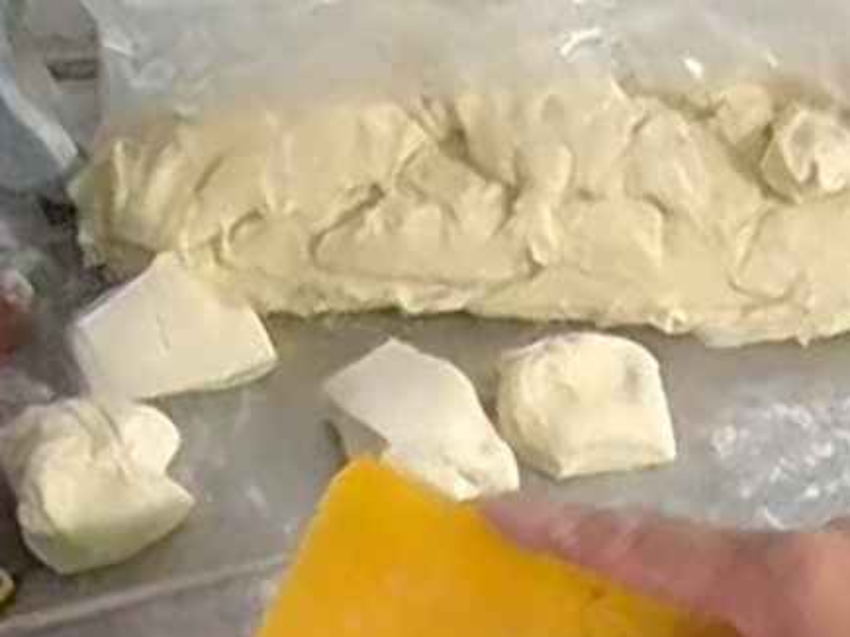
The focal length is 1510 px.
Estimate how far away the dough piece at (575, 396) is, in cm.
73.5
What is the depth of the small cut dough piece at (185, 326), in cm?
75.3
